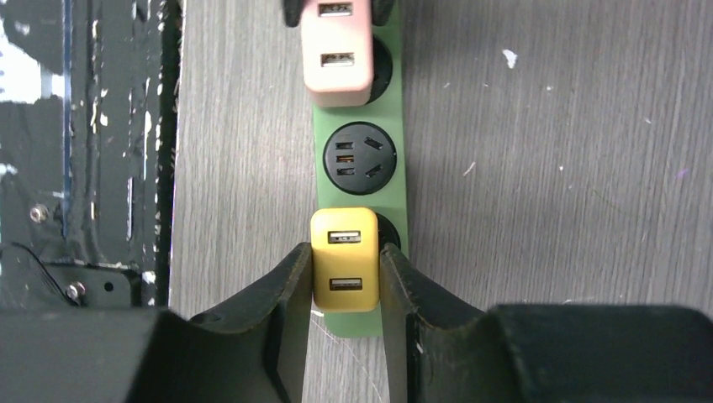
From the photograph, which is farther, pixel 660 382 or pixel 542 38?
pixel 542 38

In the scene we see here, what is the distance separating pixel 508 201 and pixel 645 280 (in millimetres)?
89

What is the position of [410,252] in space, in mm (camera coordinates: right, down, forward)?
(34, 27, 214)

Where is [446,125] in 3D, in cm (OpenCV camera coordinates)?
(5.3, -4.6, 20.6)

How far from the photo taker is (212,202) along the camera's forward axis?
0.728 feet

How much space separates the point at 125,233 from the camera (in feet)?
0.75

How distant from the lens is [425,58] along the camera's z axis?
0.20m

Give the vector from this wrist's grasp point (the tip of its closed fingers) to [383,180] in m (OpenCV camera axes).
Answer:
(0.018, -0.030, 0.027)

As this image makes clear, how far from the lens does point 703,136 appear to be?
0.638 ft

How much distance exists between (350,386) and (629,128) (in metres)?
0.22

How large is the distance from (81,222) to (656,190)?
342 mm

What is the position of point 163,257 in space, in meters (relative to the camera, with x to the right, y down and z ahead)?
(-0.119, 0.032, 0.228)

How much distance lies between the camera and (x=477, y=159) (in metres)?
0.21

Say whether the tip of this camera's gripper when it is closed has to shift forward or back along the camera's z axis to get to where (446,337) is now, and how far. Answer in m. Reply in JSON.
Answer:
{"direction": "back", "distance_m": 0.106}

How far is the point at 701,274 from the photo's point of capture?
0.658 feet

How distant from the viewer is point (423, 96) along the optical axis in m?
0.21

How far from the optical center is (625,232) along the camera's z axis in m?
0.20

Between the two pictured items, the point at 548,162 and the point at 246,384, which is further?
the point at 548,162

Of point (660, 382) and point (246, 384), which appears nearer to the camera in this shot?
point (660, 382)

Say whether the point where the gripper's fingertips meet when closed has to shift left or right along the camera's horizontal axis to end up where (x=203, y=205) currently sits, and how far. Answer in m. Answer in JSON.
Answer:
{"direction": "left", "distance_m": 0.088}

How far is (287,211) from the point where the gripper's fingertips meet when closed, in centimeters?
7.9

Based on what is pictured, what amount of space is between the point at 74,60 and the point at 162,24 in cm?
6.1

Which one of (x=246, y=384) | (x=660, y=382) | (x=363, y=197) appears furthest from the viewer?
(x=363, y=197)

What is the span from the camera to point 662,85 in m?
0.19

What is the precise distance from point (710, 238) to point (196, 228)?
0.967 ft

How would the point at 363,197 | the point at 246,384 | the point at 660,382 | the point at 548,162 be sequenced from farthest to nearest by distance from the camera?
the point at 548,162
the point at 363,197
the point at 246,384
the point at 660,382

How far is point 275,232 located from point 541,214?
155mm
